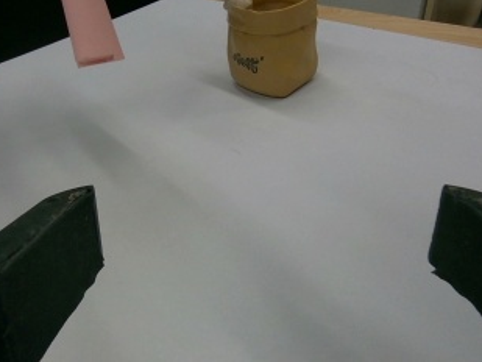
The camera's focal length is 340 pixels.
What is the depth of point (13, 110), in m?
0.377
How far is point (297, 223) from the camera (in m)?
0.201
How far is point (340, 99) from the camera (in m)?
0.291
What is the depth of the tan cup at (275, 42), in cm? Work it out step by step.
Real size ≈ 7.2 cm
Edges: (230, 42), (314, 42)
Size in the image = 314 − 230 = 84 px
Distance from the camera = focal length × real size ÷ size in the image = 340 × 7.2 ÷ 84 = 29.1 cm
